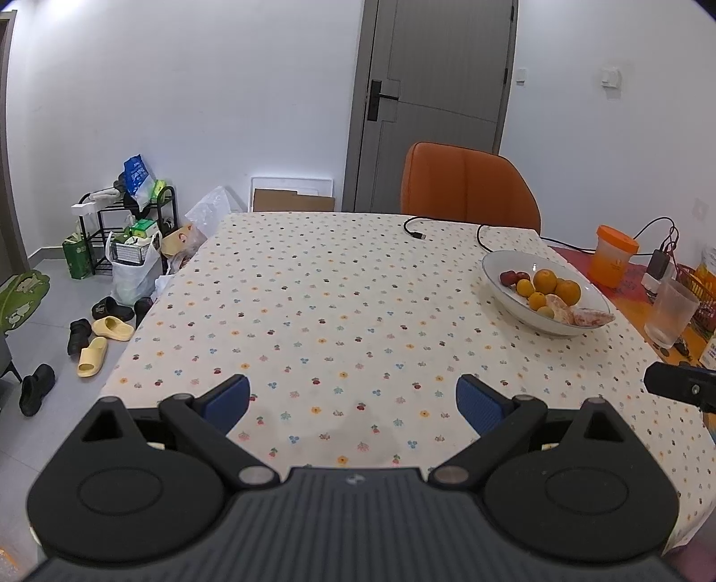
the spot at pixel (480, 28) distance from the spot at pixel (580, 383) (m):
1.98
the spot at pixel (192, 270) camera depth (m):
0.42
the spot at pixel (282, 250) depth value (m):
0.50
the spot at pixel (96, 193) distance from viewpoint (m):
1.45
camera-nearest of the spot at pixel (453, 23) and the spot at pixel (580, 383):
spot at pixel (580, 383)
